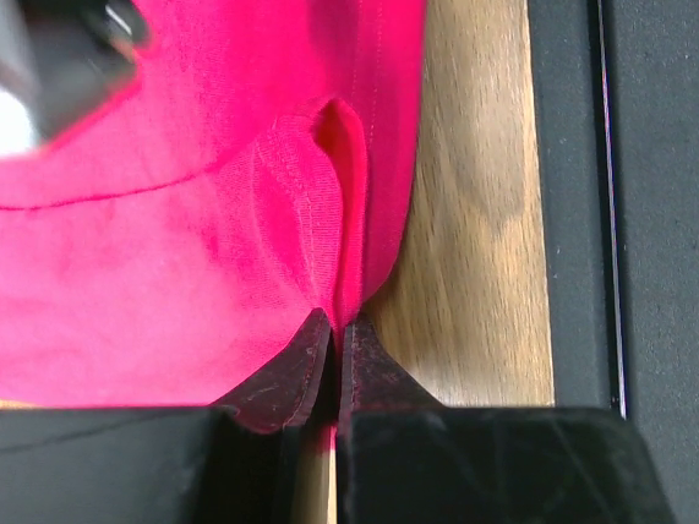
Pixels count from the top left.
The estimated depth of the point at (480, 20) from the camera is 15.8 centimeters.
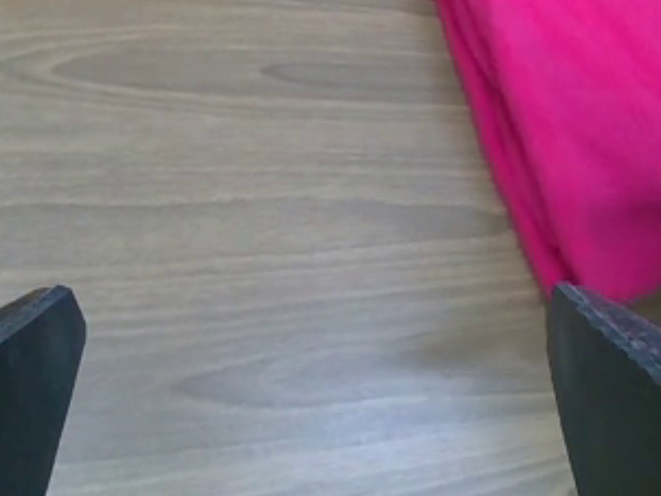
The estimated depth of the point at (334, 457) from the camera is 35.3 centimeters.
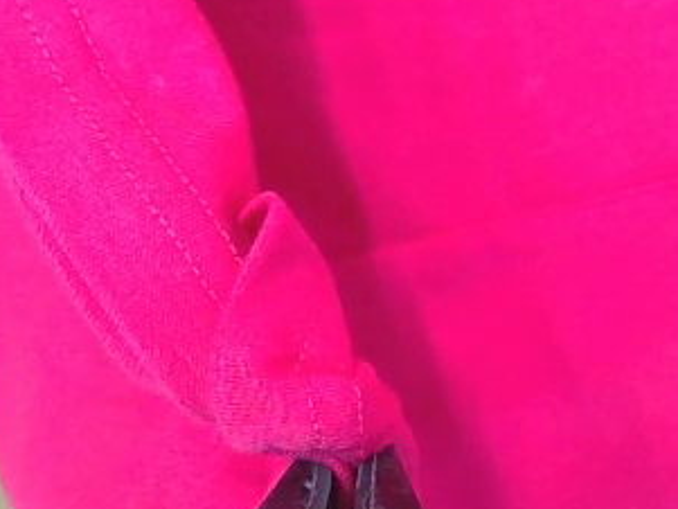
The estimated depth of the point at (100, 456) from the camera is 19.5 centimeters.
